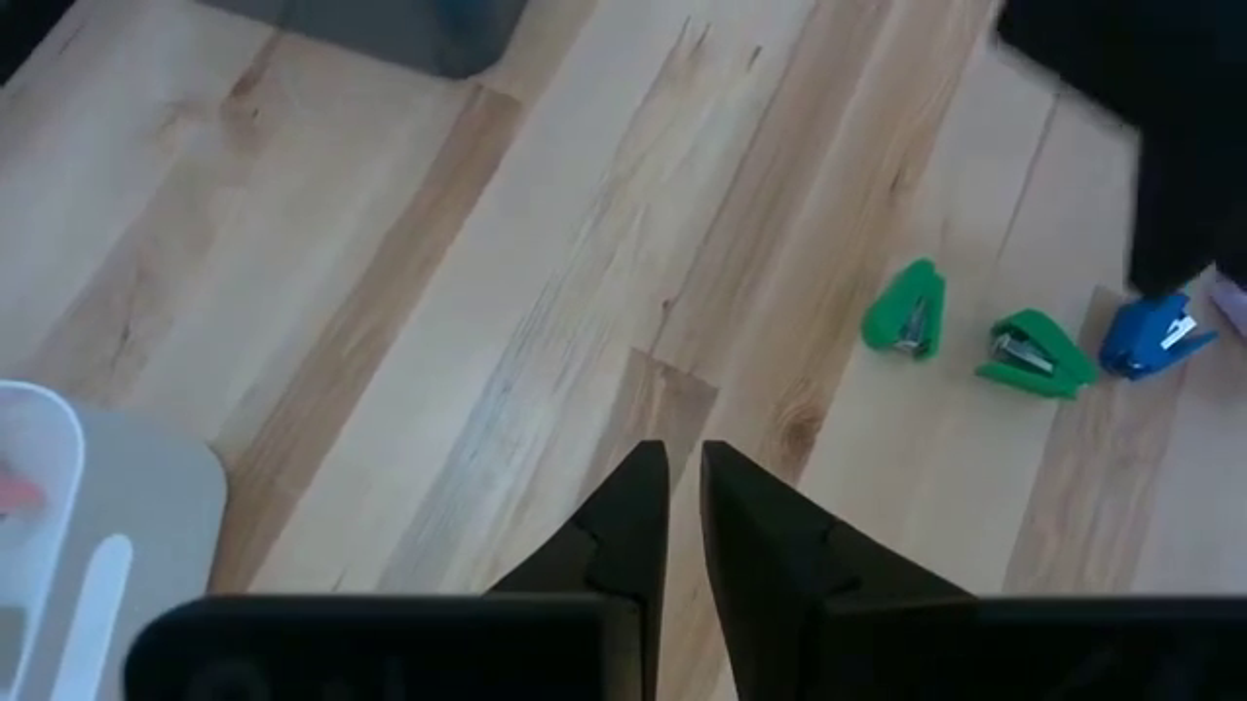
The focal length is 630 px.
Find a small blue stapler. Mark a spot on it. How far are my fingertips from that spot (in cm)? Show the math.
Where the fingertips would meet: pixel (686, 466), depth ~ 11.0 cm
Small blue stapler: pixel (1150, 343), depth ~ 25.2 cm
Forward = object depth - fingertip depth = 25.2 - 11.0 = 14.2 cm
Right of the fingertips ~ 20.1 cm
Down from the fingertips ~ -2.4 cm
Straight-line distance = sqrt(forward**2 + right**2 + down**2) = sqrt(14.2**2 + 20.1**2 + (-2.4)**2) = 24.7 cm
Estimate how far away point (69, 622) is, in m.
0.17
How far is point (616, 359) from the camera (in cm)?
26.4
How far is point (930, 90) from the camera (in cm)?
29.9
